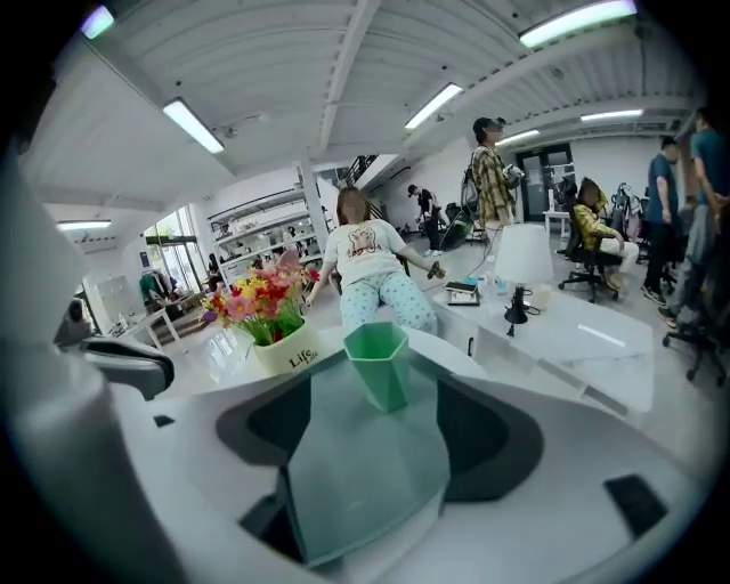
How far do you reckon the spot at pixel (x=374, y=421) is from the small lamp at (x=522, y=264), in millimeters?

613 mm

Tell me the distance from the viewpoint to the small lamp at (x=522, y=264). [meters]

0.453 m

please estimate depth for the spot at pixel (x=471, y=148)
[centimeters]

293.8 cm

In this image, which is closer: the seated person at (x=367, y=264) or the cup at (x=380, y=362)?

the cup

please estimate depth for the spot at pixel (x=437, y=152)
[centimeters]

363.5 cm

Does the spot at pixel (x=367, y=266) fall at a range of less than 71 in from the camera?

yep

